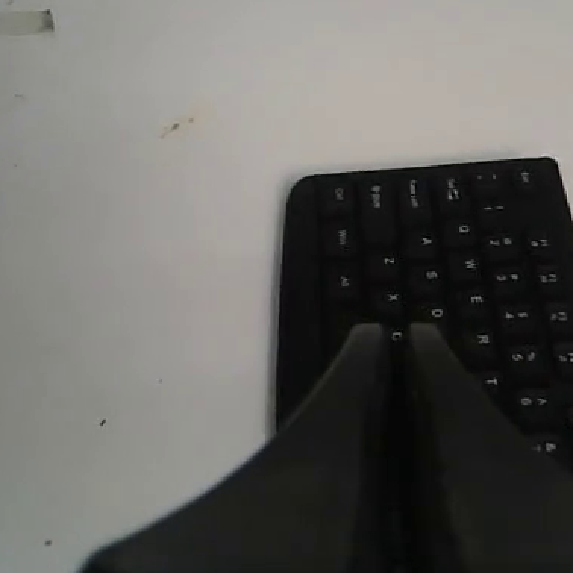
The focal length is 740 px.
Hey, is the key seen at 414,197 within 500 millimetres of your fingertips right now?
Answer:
Yes.
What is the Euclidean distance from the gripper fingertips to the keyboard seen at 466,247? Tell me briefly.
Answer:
Close to 237 millimetres.
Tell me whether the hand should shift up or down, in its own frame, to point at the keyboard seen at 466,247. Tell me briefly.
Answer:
It's down in the gripper's frame.
